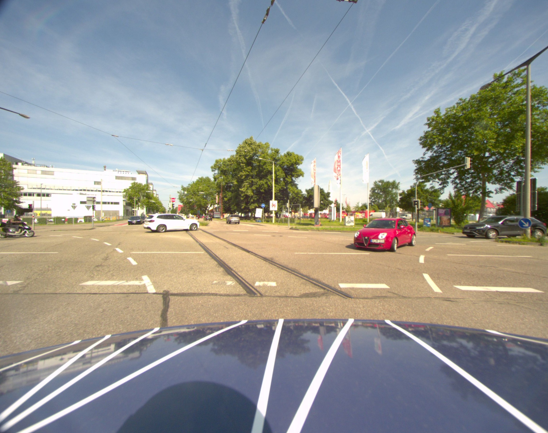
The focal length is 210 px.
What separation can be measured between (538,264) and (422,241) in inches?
245

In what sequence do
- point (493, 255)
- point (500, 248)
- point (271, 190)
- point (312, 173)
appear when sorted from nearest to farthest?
1. point (493, 255)
2. point (500, 248)
3. point (312, 173)
4. point (271, 190)

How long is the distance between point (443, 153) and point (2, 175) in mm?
72495

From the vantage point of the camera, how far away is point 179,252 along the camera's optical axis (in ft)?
30.5

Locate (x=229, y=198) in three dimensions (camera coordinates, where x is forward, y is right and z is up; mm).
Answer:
(71124, -15067, 6160)

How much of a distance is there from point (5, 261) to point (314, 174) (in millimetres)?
35420

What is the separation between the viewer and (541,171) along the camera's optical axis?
1822 cm

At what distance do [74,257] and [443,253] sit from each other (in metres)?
15.4

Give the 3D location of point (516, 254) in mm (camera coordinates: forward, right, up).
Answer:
(8391, 10271, -1618)

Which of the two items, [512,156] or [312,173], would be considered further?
[312,173]

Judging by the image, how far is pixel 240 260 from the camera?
758cm

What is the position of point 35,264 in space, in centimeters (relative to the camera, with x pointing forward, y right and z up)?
(737, -811, -164)

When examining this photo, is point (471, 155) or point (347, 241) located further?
point (471, 155)

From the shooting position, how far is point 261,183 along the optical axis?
51.0m

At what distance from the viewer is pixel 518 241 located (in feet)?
35.0

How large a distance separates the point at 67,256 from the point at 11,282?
371cm

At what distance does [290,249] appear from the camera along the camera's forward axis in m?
9.84

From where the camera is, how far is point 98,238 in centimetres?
1532

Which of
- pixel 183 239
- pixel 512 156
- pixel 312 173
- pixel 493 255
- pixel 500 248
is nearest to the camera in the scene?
pixel 493 255

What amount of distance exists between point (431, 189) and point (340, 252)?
3277 cm

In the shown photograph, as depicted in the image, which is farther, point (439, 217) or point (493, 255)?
point (439, 217)

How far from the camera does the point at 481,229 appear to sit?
1347 cm

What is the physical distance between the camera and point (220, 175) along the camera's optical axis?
7117 centimetres
